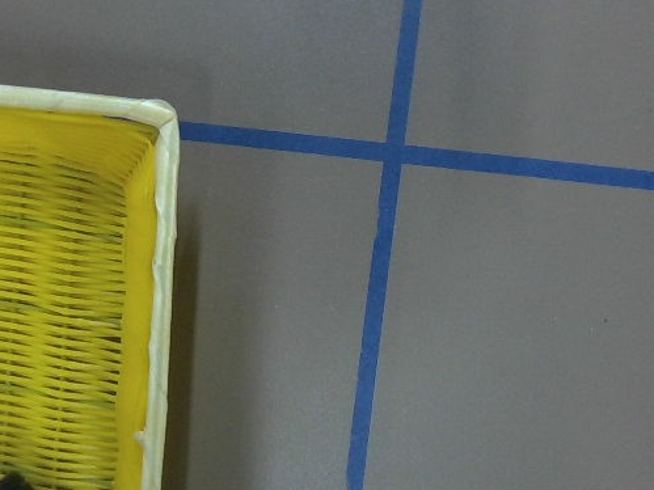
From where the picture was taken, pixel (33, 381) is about 0.322 m away.
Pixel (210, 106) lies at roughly 0.329 m from the camera.
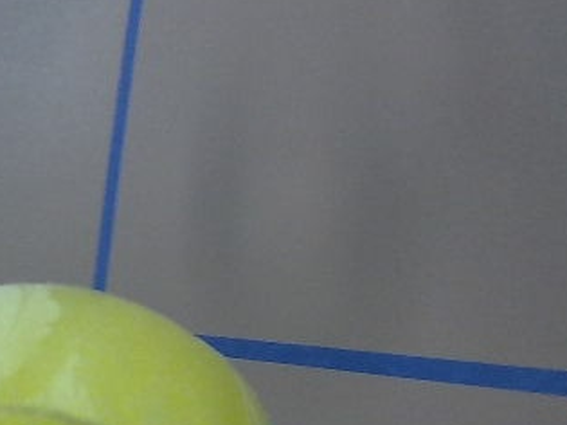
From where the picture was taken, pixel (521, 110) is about 0.379 m away.
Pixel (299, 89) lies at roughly 0.426 m from the camera.
